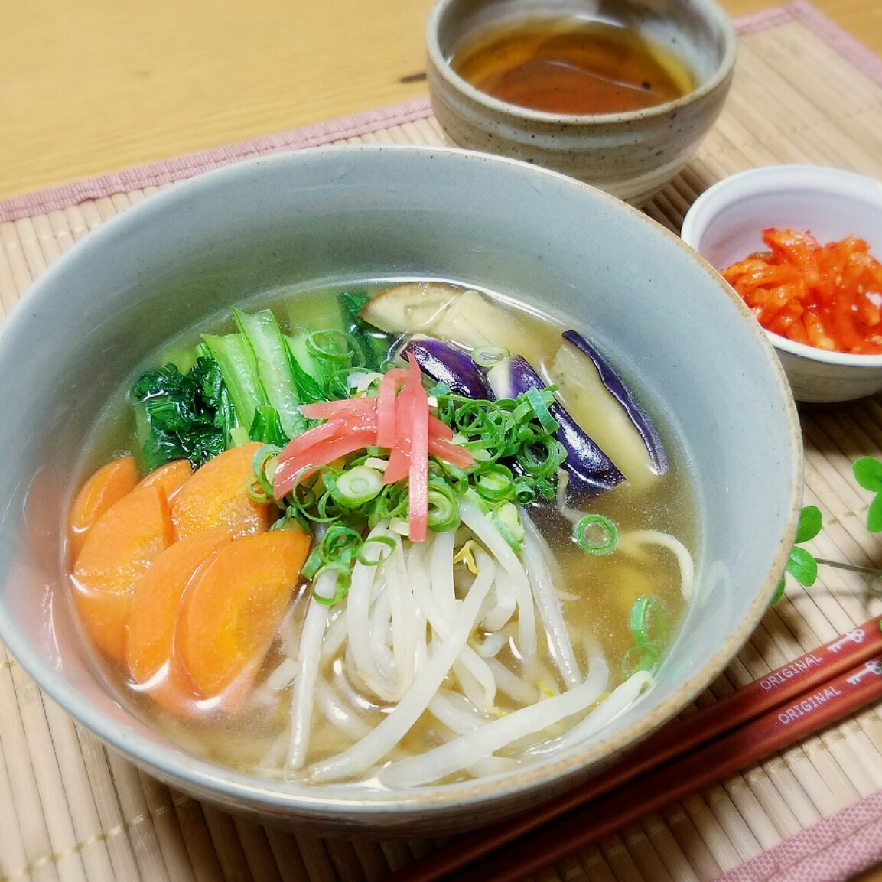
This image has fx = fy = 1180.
Q: Give an estimate of the overall length of the brown liquid in cup @ (571, 66). Give it in centimetres.
A: 7.1
Q: Compare the depth of the carrot slice @ (164, 616) and the brown liquid in cup @ (571, 66). Which is farther?
A: brown liquid in cup
Q: Give me the width of the green onion slice @ (649, 622), please. Give it in centimetres.
A: 0.8
Q: The noodle soup @ (380, 538) width in centimetres?
A: 13.4
